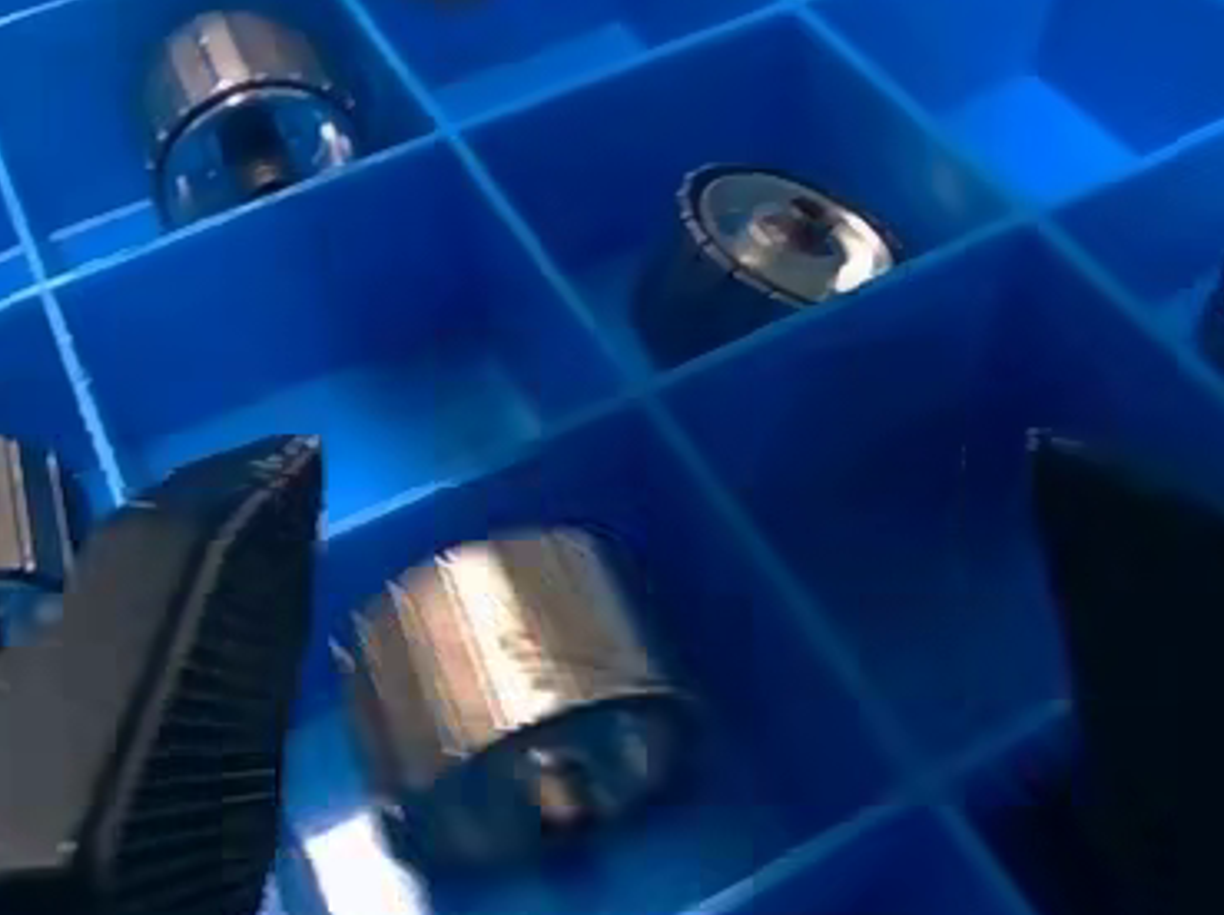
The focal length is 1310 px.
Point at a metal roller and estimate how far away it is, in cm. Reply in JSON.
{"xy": [515, 711], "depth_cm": 12.1}
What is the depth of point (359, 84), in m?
0.189
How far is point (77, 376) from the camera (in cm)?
14.8
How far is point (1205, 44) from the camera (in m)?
0.185
